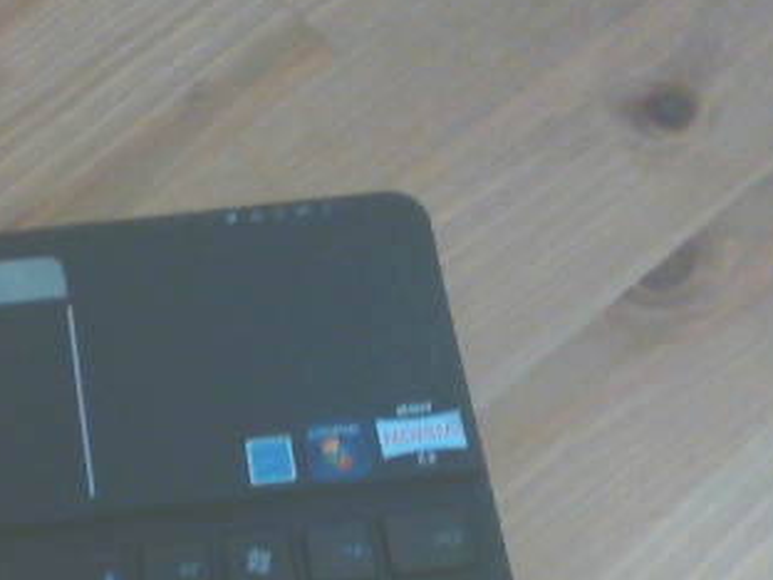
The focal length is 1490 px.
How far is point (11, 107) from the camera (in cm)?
36.9
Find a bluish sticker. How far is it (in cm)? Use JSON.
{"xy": [338, 444], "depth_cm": 33.7}
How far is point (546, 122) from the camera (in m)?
0.38
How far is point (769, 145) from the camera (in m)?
0.38
